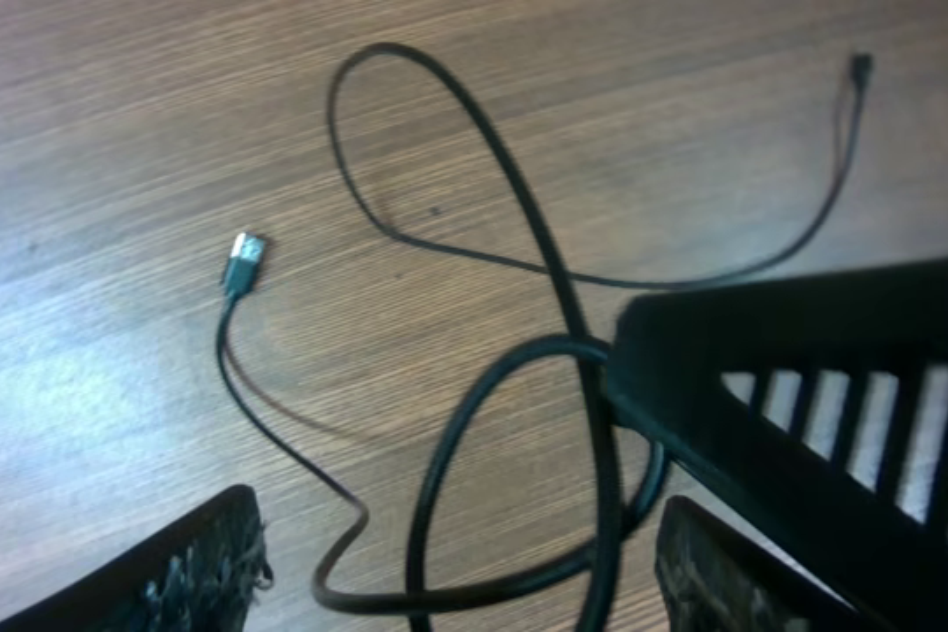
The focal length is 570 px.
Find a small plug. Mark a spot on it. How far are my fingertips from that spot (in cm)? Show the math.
Where the fingertips would meet: pixel (462, 518), depth ≈ 9.5 cm
Small plug: pixel (246, 255), depth ≈ 29.3 cm
Ahead = object depth − fingertip depth = 29.3 − 9.5 = 19.8 cm
Right of the fingertips ≈ -11.3 cm
Down from the fingertips ≈ -6.6 cm
Distance = √(ahead² + right² + down²) = √(19.8² + (-11.3)² + (-6.6)²) = 23.7 cm
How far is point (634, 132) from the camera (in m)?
0.329
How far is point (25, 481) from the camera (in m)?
0.282
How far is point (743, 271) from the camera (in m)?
0.338
